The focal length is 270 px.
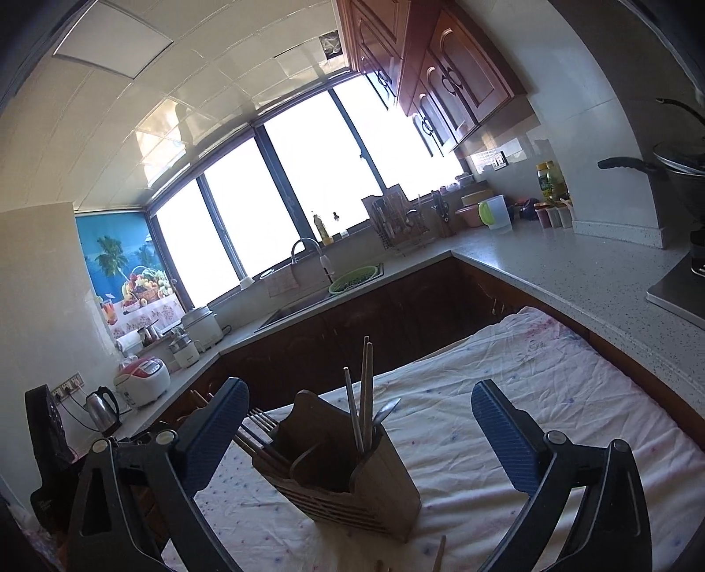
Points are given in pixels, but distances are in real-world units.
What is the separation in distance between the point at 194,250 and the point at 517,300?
2386 mm

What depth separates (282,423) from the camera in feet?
0.948

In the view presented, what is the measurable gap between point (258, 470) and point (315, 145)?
2062 millimetres

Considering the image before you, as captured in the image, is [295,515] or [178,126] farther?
[178,126]

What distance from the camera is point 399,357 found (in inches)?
53.92

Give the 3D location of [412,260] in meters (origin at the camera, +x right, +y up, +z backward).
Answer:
(0.273, 0.210, -1.341)

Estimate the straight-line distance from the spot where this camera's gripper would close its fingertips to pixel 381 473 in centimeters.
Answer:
13.4

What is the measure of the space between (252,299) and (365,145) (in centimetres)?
142.2

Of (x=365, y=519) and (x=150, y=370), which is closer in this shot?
(x=365, y=519)

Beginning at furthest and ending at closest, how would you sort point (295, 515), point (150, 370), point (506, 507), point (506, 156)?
point (506, 156) > point (150, 370) > point (295, 515) > point (506, 507)

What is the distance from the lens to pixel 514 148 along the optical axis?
3.370ft

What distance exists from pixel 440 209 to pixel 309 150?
1080mm

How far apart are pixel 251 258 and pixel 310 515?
2.062m

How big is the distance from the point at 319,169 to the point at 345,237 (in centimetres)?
59.6

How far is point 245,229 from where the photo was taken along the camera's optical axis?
1996mm

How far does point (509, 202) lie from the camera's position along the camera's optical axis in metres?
1.366

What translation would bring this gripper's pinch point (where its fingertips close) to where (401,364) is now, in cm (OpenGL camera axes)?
(22.2, -29.0, -125.3)

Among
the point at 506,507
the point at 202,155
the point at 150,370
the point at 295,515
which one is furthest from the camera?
the point at 202,155

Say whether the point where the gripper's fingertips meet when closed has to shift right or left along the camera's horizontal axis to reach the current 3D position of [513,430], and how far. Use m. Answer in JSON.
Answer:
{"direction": "right", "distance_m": 0.049}

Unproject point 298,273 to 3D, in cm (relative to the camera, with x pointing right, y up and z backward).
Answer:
(-40.6, 20.1, -182.8)

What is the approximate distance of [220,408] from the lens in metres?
0.082

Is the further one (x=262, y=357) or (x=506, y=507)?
(x=262, y=357)

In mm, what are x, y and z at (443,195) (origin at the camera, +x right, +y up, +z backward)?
(541, 679, -1575)

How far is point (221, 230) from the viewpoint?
1986 millimetres

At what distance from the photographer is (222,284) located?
2.115m

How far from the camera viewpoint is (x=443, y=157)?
1.372 m

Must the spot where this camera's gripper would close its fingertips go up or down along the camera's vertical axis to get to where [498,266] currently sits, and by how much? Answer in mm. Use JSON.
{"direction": "up", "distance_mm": 138}
